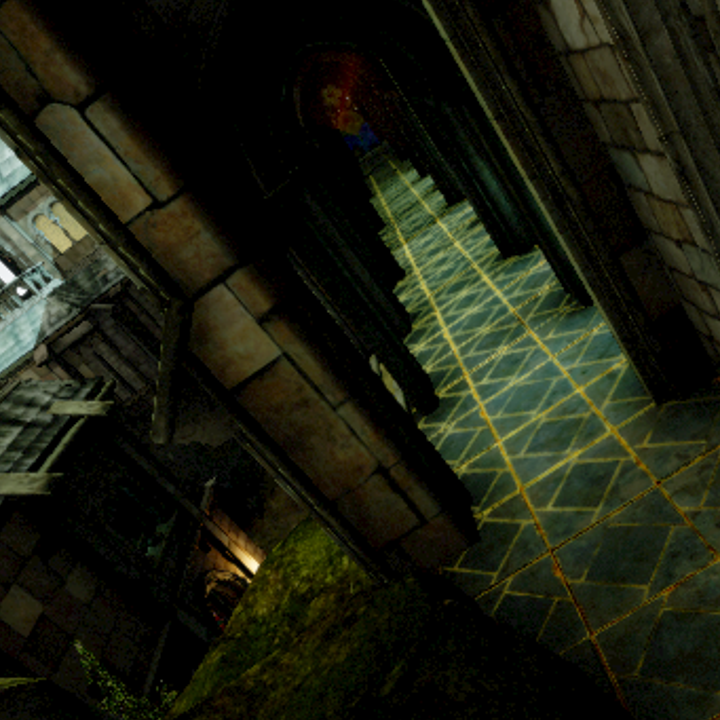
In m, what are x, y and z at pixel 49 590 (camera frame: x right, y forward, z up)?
(-6.09, 14.08, -4.63)

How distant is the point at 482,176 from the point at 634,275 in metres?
5.75

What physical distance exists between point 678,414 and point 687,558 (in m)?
1.58

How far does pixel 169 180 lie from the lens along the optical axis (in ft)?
15.8

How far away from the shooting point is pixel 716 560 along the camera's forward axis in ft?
13.9

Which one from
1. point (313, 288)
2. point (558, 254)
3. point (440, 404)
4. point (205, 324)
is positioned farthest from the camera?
point (313, 288)

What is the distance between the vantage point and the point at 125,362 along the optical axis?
31.9 m

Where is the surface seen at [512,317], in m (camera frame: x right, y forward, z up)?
(2.18, 9.40, 0.58)

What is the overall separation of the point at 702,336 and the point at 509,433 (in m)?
2.31

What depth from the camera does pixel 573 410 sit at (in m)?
6.68

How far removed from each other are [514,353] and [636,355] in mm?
2854

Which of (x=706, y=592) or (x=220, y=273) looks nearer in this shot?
(x=706, y=592)

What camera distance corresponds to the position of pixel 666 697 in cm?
374

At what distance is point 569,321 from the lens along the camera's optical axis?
8.23 metres

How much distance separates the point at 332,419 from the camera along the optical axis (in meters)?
5.50

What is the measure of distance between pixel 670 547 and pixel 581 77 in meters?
3.35

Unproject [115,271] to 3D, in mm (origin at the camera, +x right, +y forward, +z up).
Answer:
(-10944, 32722, 3936)

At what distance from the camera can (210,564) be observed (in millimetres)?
19187

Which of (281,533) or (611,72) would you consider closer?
(611,72)

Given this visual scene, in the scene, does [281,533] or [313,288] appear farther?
[281,533]

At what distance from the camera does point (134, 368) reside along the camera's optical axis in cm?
3222

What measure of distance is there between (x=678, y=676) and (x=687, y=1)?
12.5 ft

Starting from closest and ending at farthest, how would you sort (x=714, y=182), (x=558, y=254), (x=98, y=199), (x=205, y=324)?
(x=714, y=182)
(x=98, y=199)
(x=205, y=324)
(x=558, y=254)
